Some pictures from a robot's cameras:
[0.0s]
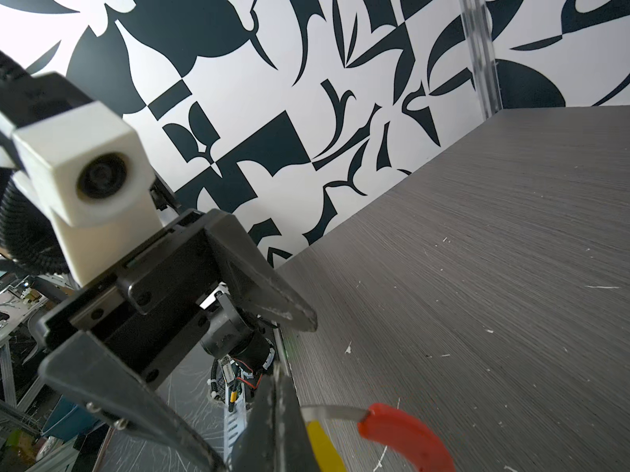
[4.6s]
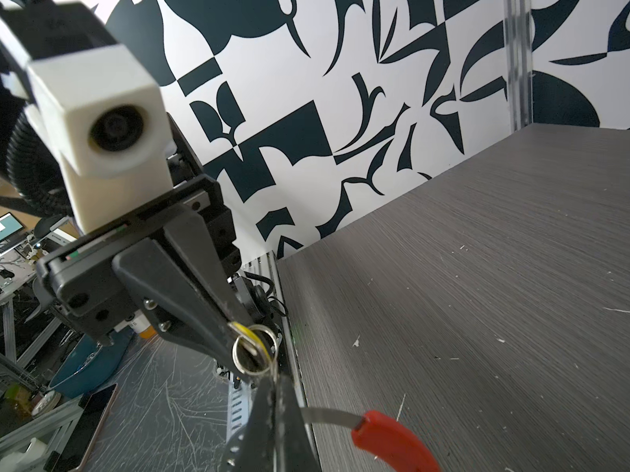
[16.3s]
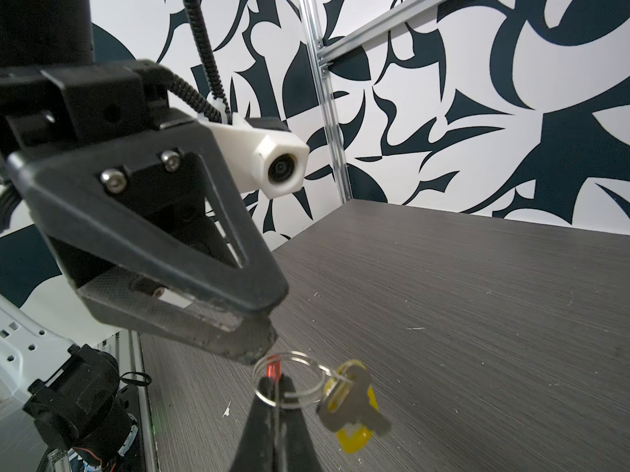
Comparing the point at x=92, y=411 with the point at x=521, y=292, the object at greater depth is the point at x=521, y=292.
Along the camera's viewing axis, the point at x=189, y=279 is 73 mm out.
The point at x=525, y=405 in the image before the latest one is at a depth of 305 mm.
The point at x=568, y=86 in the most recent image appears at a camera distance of 486 mm.
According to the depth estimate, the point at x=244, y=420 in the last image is 342 mm from the camera.
